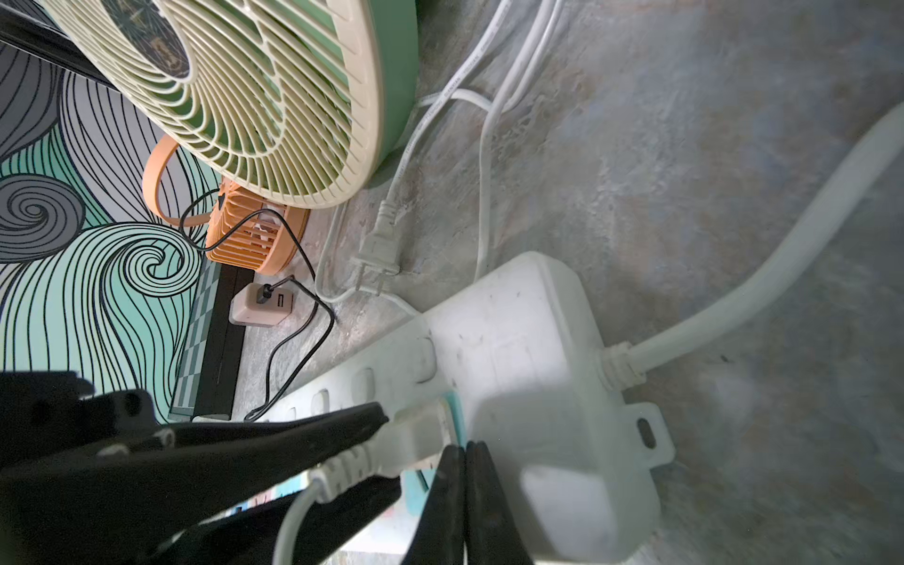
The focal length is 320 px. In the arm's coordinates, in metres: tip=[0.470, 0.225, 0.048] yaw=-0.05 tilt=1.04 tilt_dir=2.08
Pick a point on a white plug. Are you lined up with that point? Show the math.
White plug: at (410, 438)
Where the gripper would land if lowered straight down: (462, 459)
Error right in the image ≈ -0.021 m
Error up in the image ≈ 0.004 m
Image right, in the arm's axes = (cos(yaw), sin(yaw)) = (cos(-0.05), sin(-0.05)) = (0.999, -0.050)
Image up, in the arm's axes = (-sin(yaw), cos(yaw)) = (0.050, 0.999)
Move = error right * image right + error up * image up = -0.021 * (0.999, -0.050) + 0.004 * (0.050, 0.999) = (-0.021, 0.005) m
Goal = tip + move = (0.470, 0.225) + (-0.021, 0.005) = (0.449, 0.230) m
Distance to move = sqrt((-0.021)^2 + 0.005^2) = 0.022 m
Lined up (within 0.02 m)? 0.022 >= 0.02, so no
